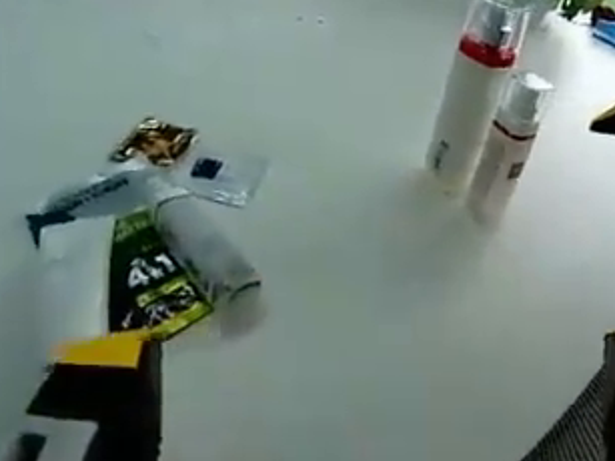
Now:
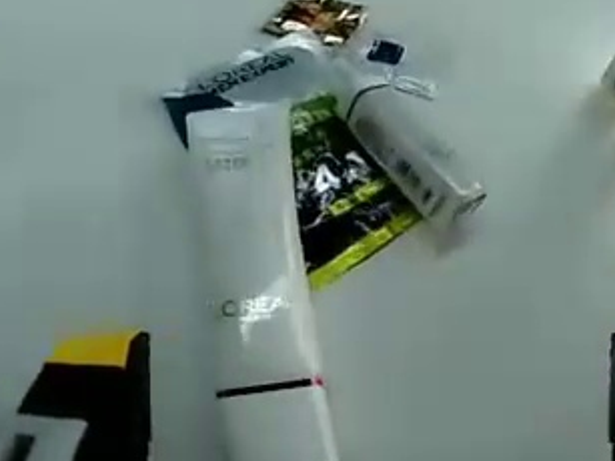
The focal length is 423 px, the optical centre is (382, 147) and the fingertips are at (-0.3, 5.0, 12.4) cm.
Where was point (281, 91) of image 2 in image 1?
[112, 207]
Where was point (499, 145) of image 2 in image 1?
[299, 237]
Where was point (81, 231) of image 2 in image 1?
out of view
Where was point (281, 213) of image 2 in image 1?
[93, 308]
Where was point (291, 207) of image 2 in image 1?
[103, 302]
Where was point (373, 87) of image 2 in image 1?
[172, 198]
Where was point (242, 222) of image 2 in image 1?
[59, 317]
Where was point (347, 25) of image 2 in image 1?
[178, 147]
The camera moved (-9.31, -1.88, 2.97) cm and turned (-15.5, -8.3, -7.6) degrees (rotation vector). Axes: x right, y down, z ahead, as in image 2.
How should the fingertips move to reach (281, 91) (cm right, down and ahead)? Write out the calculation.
Match in image 1: (112, 207)
Lens distortion: too large to triangulate
Depth ≈ 25.5 cm
Right of the camera ≈ -6.2 cm
Down from the camera ≈ -3.5 cm
From the fingertips = (right, down, depth) - fingertips = (-6.2, -3.5, 25.5) - (-0.3, 5.0, 12.4) = (-5.9, -8.5, 13.1) cm
Between the fingers? no
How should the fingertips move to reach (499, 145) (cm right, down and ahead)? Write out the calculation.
Match in image 1: (299, 237)
Lens distortion: small
With the camera's turn undone = (299, 237) rotated by (15.5, 8.3, 7.6) degrees = (359, 113)
Parallax in x = 359 - 499 = -140 px
Pixels from centre = 359 - 382 = -23 px
Depth = (focal length × move right - pixels from centre × move ahead) / parallax = (423 × (-9.31) - (-23) × 2.97) / (-140) = (-3938.13 - (-68.31)) / (-140) = -3869.82 / (-140) = 27.6 cm
Right of the camera ≈ 7.9 cm
Down from the camera ≈ -0.2 cm
From the fingertips = (right, down, depth) - fingertips = (7.9, -0.2, 27.6) - (-0.3, 5.0, 12.4) = (8.2, -5.2, 15.2) cm
Between the fingers? no
